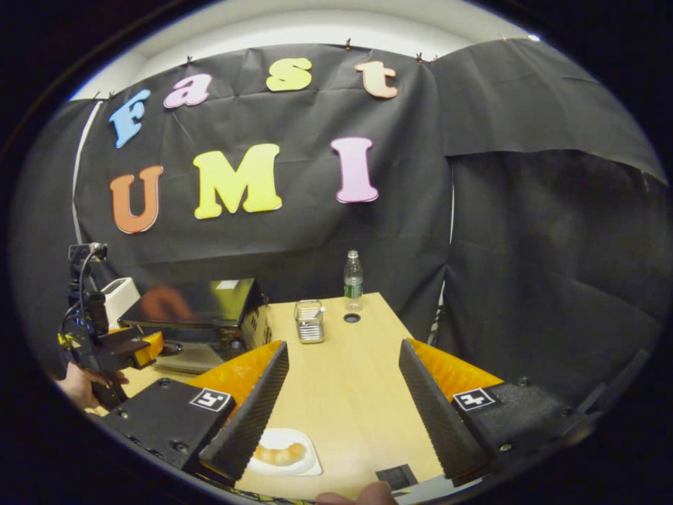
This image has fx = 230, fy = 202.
[request] Point to a small metal rack.
[reply] (310, 321)
[request] Point to the oven.
[reply] (193, 309)
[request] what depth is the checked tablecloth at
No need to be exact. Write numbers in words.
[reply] no checked tablecloth in view
